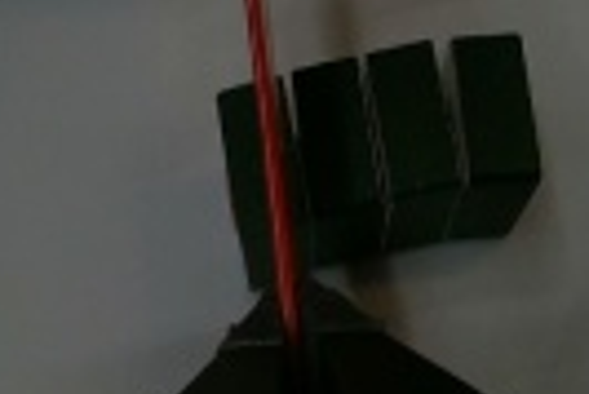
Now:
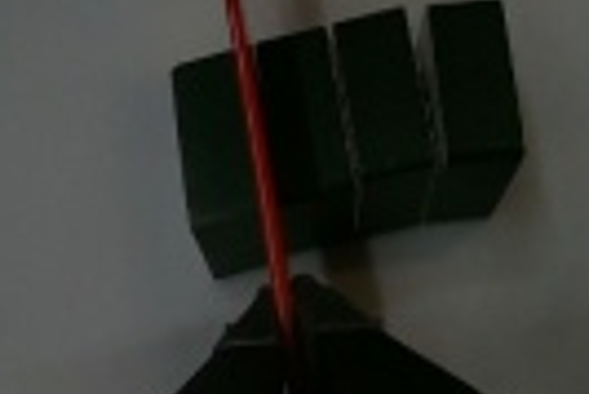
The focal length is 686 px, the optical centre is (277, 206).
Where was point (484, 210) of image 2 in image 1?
[503, 229]
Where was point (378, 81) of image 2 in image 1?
[406, 108]
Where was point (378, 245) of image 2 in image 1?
[401, 260]
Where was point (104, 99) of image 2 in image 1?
[145, 119]
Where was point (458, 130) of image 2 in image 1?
[480, 154]
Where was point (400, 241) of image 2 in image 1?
[423, 257]
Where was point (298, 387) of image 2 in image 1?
on the gripper
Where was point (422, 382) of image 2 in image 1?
on the gripper
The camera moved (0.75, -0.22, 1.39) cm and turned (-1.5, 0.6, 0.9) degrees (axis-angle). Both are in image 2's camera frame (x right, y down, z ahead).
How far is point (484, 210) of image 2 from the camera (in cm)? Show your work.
In image 1: (503, 229)
Lens distortion: small
With the camera's turn undone = (503, 229) rotated by (1.5, -0.6, -0.9) degrees = (495, 208)
Disparity in x = 495 − 484 = 11 px
Pixels from centre = 495 − 277 = 218 px
Depth = (focal length × move right − pixels from centre × move ahead) ÷ disparity = (686 × 0.75 − 218 × 1.39) ÷ 11 = (514.5 − 303.02) ÷ 11 = 211.48 ÷ 11 = 19.2 cm
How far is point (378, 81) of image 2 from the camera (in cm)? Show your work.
In image 1: (406, 108)
Lens distortion: small, but non-square pixels can throw off triangulation
Depth by eye ≈ 17.0 cm
